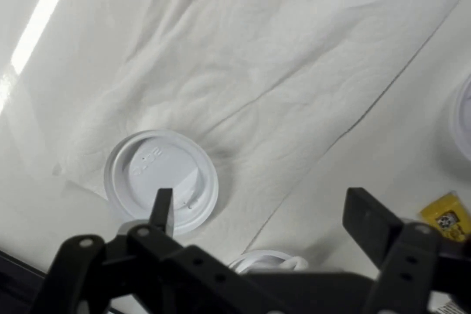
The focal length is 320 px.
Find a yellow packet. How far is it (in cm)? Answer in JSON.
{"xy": [449, 218], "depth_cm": 24.9}
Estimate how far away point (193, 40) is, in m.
0.233
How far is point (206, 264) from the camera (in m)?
0.091
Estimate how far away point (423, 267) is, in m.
0.088
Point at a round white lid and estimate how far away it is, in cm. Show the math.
Location: (158, 170)
Edges: (105, 165), (217, 195)
Apparent span = √((217 - 105)² + (195 - 165)²) = 116 px
Physical span ≈ 10.0 cm
Depth = focal length · physical span / apparent span = 320 · 10.0 / 116 = 27.6 cm
